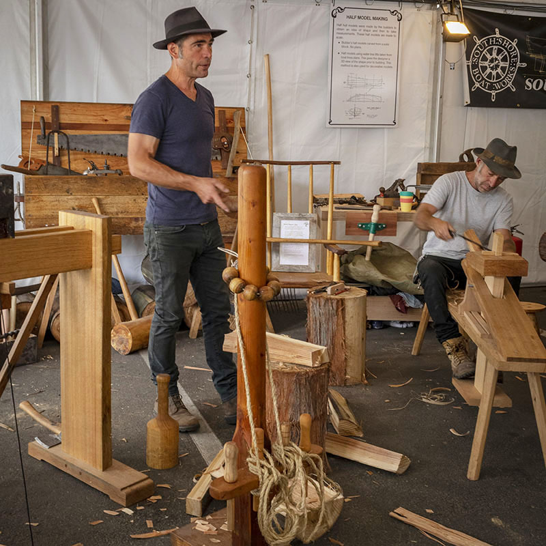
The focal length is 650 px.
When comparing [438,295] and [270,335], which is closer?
[270,335]

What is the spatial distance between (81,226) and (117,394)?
1.44 m

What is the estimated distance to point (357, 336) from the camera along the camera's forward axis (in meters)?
3.79

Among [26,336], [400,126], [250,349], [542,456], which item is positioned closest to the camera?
[250,349]

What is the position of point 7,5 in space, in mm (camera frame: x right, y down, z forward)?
(-1970, -1980, 4789)

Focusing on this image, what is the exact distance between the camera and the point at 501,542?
2232 mm

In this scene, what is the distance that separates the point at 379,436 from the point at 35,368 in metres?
2.16

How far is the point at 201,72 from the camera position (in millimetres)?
2867

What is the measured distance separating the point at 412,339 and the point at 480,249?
1.33 meters

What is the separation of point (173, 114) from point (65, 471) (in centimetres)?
157

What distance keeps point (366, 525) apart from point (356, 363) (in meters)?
1.48

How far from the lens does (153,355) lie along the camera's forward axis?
3035 mm

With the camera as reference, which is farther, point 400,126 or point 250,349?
point 400,126

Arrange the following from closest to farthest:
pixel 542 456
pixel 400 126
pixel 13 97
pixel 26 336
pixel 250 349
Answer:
pixel 250 349 < pixel 26 336 < pixel 542 456 < pixel 13 97 < pixel 400 126

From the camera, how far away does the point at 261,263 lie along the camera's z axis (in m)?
1.72

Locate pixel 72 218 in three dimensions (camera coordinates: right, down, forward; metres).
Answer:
(-0.74, -0.20, 2.38)

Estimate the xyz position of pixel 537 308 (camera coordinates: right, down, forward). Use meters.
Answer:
(1.41, 0.19, 3.46)

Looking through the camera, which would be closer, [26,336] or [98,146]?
[26,336]

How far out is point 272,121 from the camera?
217 inches

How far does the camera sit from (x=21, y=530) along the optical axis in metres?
2.24

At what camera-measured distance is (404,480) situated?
8.71ft

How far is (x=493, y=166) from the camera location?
3742mm

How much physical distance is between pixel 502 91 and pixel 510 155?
2651 mm
